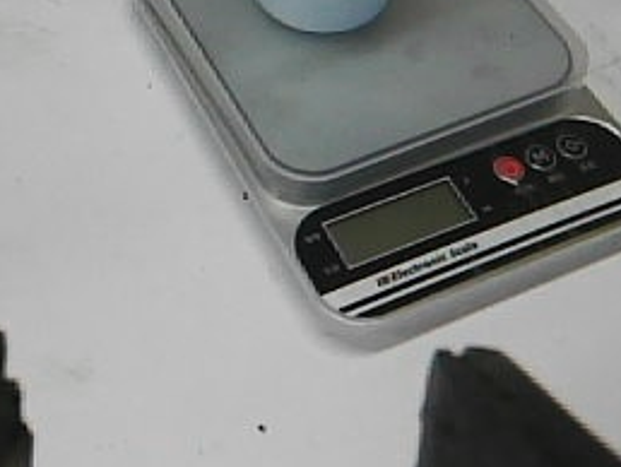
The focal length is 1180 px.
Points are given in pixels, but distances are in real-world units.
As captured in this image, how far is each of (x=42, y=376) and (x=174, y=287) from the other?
57mm

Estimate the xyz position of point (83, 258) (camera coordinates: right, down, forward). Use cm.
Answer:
(-8.4, 0.9, 43.3)

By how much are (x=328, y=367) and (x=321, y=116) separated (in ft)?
0.300

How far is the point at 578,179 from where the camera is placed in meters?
0.449

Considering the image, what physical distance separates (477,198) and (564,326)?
55mm

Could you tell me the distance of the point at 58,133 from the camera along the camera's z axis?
0.465 metres

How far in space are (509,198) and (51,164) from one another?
0.175 meters

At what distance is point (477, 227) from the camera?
1.417 feet

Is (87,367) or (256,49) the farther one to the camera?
(256,49)

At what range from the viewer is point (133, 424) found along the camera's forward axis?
39.9 cm

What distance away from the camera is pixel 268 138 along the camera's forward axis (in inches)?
16.86

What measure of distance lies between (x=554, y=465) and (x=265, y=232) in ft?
1.160

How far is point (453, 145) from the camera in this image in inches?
17.57

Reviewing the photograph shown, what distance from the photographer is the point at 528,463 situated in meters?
0.098

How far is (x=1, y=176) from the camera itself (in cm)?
45.0

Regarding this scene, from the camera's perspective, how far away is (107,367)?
41.0 cm

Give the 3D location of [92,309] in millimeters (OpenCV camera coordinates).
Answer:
(-78, 27, 422)

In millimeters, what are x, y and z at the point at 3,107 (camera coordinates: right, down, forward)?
(-124, -51, 470)

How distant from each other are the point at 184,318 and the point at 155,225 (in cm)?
4.2

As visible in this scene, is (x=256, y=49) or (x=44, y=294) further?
(x=256, y=49)
